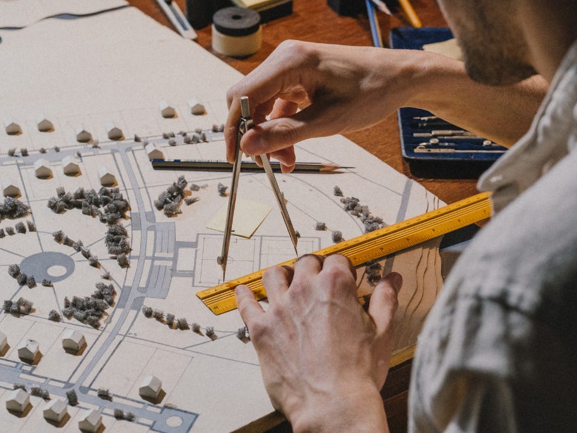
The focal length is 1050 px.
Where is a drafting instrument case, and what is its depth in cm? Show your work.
Location: (436, 133)
Edge pixels: (402, 27), (457, 178)
Apparent span = √((457 - 402)² + (178 - 27)²) = 161 px
True span ≈ 14.7 cm
Distance = focal length · true span / apparent span = 1050 · 14.7 / 161 = 95.9 cm
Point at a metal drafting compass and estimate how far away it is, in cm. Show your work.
Location: (236, 179)
Edge pixels: (225, 278), (245, 95)
Apparent span = √((245 - 225)² + (278 - 95)²) = 184 px
True span ≈ 14.8 cm
Distance = focal length · true span / apparent span = 1050 · 14.8 / 184 = 84.5 cm
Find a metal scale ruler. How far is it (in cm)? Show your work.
Location: (367, 245)
Edge pixels: (204, 302), (491, 205)
Apparent span = √((491 - 204)² + (302 - 205)²) = 303 px
True span ≈ 25.4 cm
Distance = focal length · true span / apparent span = 1050 · 25.4 / 303 = 88.0 cm
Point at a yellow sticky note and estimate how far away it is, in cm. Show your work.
Location: (241, 218)
Edge pixels: (206, 226), (271, 211)
Apparent span = √((271 - 206)² + (226 - 211)²) = 67 px
True span ≈ 5.7 cm
Distance = focal length · true span / apparent span = 1050 · 5.7 / 67 = 89.3 cm
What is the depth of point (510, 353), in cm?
52.6
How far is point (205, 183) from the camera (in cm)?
92.8
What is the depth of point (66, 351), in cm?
78.6
